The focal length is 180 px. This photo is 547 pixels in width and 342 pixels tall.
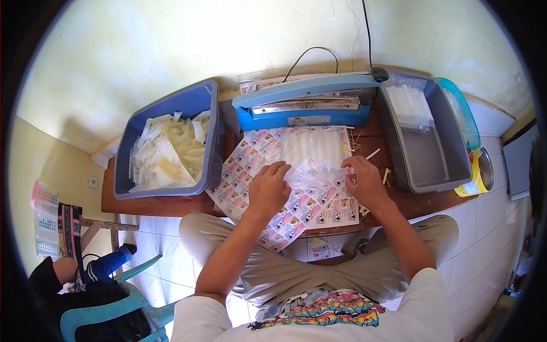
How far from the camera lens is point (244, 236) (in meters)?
0.35

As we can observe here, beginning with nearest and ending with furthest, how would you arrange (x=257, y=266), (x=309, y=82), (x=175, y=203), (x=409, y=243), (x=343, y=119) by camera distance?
(x=409, y=243) < (x=309, y=82) < (x=257, y=266) < (x=343, y=119) < (x=175, y=203)

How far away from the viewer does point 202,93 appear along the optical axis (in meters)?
0.50

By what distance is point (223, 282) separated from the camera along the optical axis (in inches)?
12.59

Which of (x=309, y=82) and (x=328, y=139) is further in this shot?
(x=328, y=139)

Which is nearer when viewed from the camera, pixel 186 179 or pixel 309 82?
pixel 309 82

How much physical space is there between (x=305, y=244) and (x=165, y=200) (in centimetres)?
60.4

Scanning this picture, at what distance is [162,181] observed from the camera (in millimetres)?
453

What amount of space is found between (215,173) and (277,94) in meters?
0.30

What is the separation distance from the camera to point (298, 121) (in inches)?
19.23

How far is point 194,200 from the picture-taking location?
0.54m

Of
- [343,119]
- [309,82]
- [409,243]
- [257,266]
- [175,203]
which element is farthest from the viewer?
[175,203]

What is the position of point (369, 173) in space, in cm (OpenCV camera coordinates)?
(20.4, -0.9, 34.6)

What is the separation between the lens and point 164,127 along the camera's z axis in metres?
0.54

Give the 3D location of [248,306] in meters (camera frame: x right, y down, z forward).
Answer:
(-0.141, 0.654, 0.700)

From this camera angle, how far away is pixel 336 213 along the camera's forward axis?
455 millimetres

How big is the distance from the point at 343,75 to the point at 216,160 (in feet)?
1.44

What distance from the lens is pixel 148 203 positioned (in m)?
0.55

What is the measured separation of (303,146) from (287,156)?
0.05 meters

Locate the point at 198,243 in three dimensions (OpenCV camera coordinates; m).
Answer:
(-0.189, 0.159, 0.376)

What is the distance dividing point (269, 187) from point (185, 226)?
232 millimetres

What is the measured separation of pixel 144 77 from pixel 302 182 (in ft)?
2.12

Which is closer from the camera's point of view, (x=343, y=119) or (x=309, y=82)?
(x=309, y=82)
